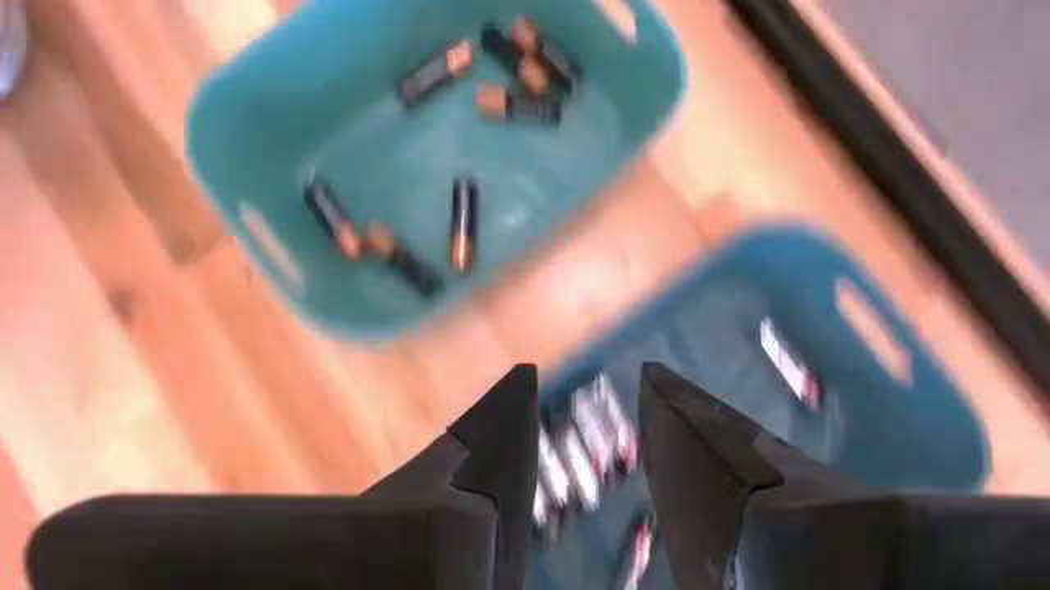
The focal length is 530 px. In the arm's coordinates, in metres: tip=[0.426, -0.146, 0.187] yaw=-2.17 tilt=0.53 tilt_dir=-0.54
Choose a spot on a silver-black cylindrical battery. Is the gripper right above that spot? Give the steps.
Silver-black cylindrical battery: pixel (552, 474)
Going straight down, the gripper lands at: (562, 392)
Offset right in the image: about -0.006 m
Offset up in the image: about -0.041 m
Image right, in the arm's axes = (cos(yaw), sin(yaw)) = (cos(-2.17), sin(-2.17)) = (-0.564, -0.826)
Image up, in the arm's axes = (-sin(yaw), cos(yaw)) = (0.826, -0.564)
Move = offset right * image right + offset up * image up = -0.006 * (-0.564, -0.826) + (-0.041) * (0.826, -0.564) = (-0.030, 0.028) m
New position = tip + move = (0.426, -0.146) + (-0.030, 0.028) = (0.396, -0.118) m
Distance to move = sqrt((-0.030)^2 + 0.028^2) = 0.041 m
Lined up (within 0.02 m)? 0.041 >= 0.02, so no
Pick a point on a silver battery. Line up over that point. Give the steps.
Silver battery: pixel (570, 443)
Going straight down, the gripper lands at: (562, 392)
Offset right in the image: about 0.003 m
Offset up in the image: about -0.026 m
Image right, in the arm's axes = (cos(yaw), sin(yaw)) = (cos(-2.17), sin(-2.17)) = (-0.564, -0.826)
Image up, in the arm's axes = (-sin(yaw), cos(yaw)) = (0.826, -0.564)
Move = offset right * image right + offset up * image up = 0.003 * (-0.564, -0.826) + (-0.026) * (0.826, -0.564) = (-0.023, 0.012) m
New position = tip + move = (0.426, -0.146) + (-0.023, 0.012) = (0.403, -0.134) m
Distance to move = sqrt((-0.023)^2 + 0.012^2) = 0.026 m
Lined up before moving (within 0.02 m)? 0.026 >= 0.02, so no
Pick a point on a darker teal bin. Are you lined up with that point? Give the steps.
Darker teal bin: pixel (894, 433)
Going straight down, the gripper lands at: (562, 392)
Offset right in the image: about 0.155 m
Offset up in the image: about -0.019 m
Image right, in the arm's axes = (cos(yaw), sin(yaw)) = (cos(-2.17), sin(-2.17)) = (-0.564, -0.826)
Image up, in the arm's axes = (-sin(yaw), cos(yaw)) = (0.826, -0.564)
Move = offset right * image right + offset up * image up = 0.155 * (-0.564, -0.826) + (-0.019) * (0.826, -0.564) = (-0.103, -0.117) m
New position = tip + move = (0.426, -0.146) + (-0.103, -0.117) = (0.323, -0.263) m
Distance to move = sqrt((-0.103)^2 + (-0.117)^2) = 0.156 m
Lined up (within 0.02 m)? 0.156 >= 0.02, so no
